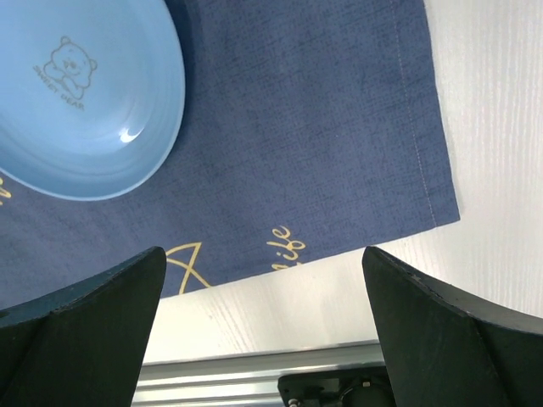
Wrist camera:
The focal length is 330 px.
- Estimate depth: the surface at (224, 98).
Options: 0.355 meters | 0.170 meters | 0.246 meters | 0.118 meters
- 0.246 meters
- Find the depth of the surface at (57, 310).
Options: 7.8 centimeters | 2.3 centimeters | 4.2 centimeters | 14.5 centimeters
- 7.8 centimeters
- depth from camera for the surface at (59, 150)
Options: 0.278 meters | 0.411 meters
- 0.278 meters
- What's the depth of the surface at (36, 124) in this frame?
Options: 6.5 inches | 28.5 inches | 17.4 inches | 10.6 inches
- 10.6 inches
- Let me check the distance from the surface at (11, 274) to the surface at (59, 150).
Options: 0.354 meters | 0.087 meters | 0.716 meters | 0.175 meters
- 0.175 meters
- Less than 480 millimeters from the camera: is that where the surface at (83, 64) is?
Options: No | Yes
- Yes
